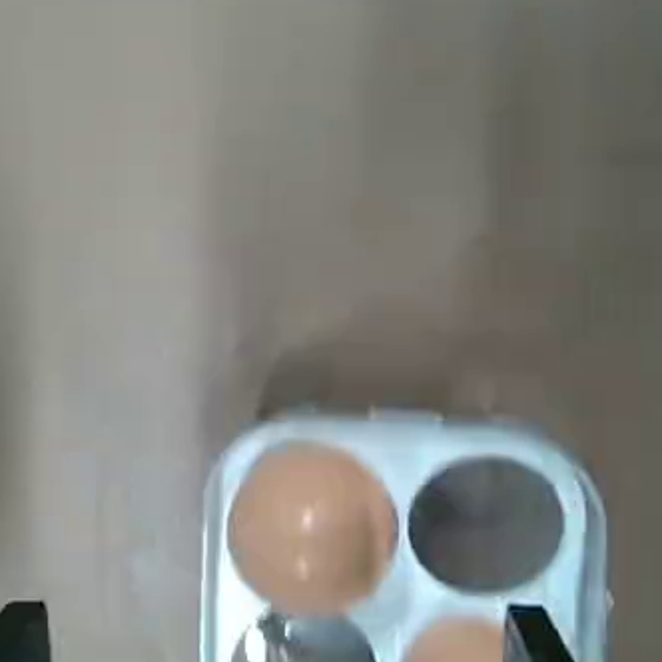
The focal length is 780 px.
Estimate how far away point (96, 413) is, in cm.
23.9
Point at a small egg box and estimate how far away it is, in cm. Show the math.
Location: (503, 525)
Opposite edges: (202, 596), (607, 596)
Size in the image = 607 - 202 = 405 px
Real size ≈ 10.7 cm
Depth = focal length * real size / size in the image = 780 * 10.7 / 405 = 20.6 cm
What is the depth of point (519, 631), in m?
0.13
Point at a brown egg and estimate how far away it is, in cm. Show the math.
Location: (312, 517)
Opposite edges: (241, 487), (382, 574)
Size in the image = sqrt((382 - 241)^2 + (574 - 487)^2) = 166 px
Real size ≈ 4.1 cm
Depth = focal length * real size / size in the image = 780 * 4.1 / 166 = 19.3 cm
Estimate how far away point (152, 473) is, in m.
0.24
